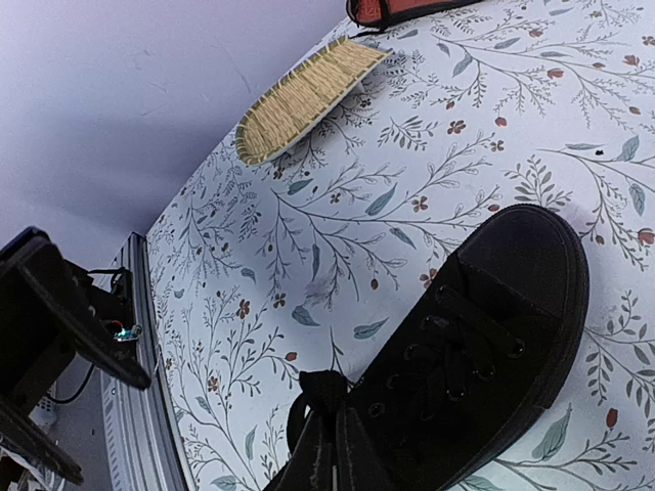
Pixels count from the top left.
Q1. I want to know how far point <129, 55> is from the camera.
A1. 47.2cm

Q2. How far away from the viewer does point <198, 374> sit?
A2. 31.0cm

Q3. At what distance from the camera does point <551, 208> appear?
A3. 18.9cm

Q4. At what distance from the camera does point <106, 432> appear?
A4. 36.3cm

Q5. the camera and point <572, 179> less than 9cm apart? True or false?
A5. false

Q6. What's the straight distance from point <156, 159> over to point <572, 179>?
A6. 64.6cm

